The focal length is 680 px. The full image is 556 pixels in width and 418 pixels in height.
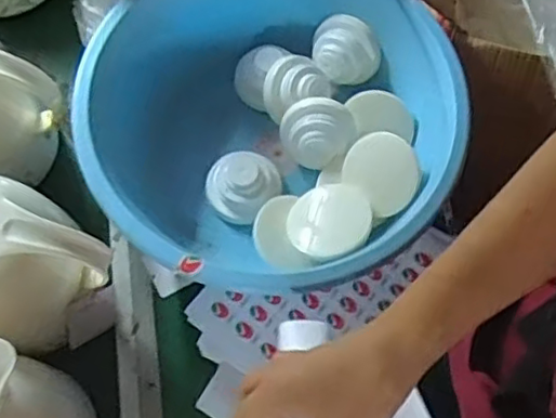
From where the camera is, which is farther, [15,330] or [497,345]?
[15,330]

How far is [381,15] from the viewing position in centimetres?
73.6

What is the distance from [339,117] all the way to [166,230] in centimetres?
21.4

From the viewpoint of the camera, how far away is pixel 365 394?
392 millimetres

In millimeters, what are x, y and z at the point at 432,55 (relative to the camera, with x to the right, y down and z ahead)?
(159, -158, 694)

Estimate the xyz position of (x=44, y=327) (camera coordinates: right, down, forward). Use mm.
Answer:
(-217, 110, 650)

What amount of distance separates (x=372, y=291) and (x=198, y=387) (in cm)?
20.4

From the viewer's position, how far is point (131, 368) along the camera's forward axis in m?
0.695

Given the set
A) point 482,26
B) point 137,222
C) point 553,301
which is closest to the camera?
point 553,301

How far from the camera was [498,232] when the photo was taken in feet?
1.302

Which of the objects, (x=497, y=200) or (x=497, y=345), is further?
(x=497, y=345)

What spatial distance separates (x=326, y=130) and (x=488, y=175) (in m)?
0.233

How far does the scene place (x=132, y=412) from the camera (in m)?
0.681

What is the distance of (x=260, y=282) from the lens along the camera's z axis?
0.588m

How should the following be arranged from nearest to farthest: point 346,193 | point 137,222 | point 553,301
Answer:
point 553,301 < point 137,222 < point 346,193

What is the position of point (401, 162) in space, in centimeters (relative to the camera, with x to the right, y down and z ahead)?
(11.9, -4.4, 65.4)

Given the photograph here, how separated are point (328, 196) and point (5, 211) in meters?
0.302

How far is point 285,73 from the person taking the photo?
2.448ft

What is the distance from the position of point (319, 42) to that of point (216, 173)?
187 millimetres

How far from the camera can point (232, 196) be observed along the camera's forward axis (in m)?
0.718

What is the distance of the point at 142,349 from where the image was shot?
70.2 centimetres

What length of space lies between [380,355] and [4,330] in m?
0.389

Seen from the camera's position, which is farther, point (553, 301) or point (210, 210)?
point (210, 210)
